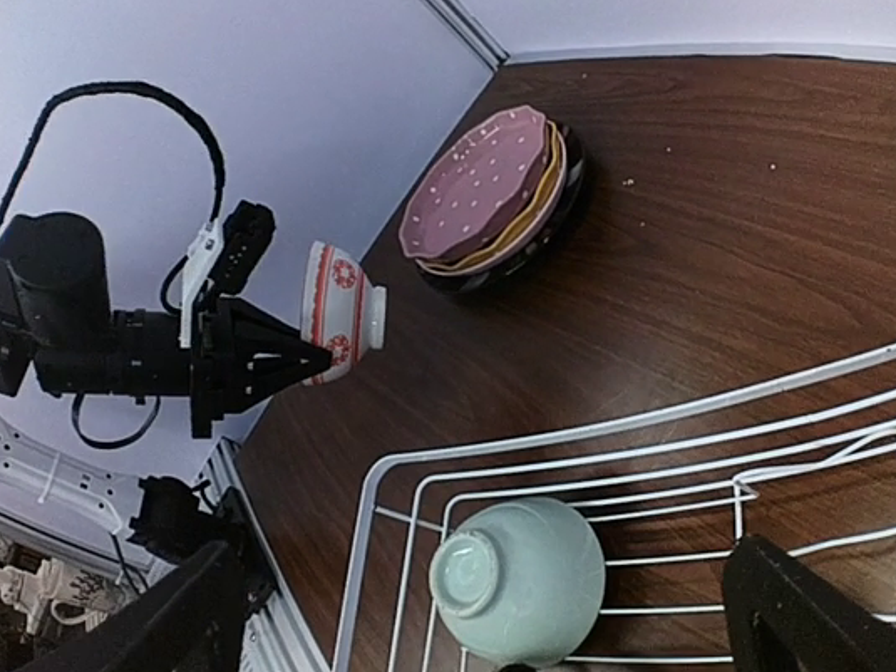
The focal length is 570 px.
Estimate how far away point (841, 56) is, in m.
0.410
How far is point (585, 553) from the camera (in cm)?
30.4
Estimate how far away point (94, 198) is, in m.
0.600
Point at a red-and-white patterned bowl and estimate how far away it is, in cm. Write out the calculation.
Location: (344, 310)
Edge pixels: (338, 376), (348, 253)
Size in pixels = sqrt((348 - 338)^2 + (376 - 253)^2) = 123 px
Actual size: about 9.1 cm
Distance from the camera = focal length * actual size / size in pixels = 570 * 9.1 / 123 = 42.2 cm
